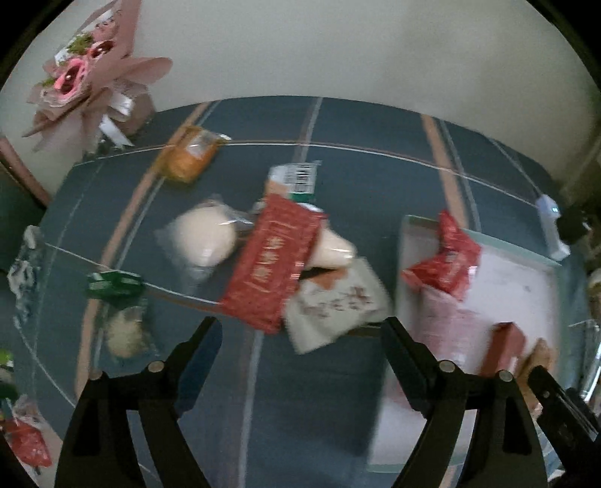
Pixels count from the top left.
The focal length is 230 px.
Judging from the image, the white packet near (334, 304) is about 9.1 cm long.
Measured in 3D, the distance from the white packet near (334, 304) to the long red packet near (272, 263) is 6.2 cm.
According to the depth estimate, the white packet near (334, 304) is 18.4 cm from the camera.
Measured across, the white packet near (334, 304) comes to 5.6 cm.
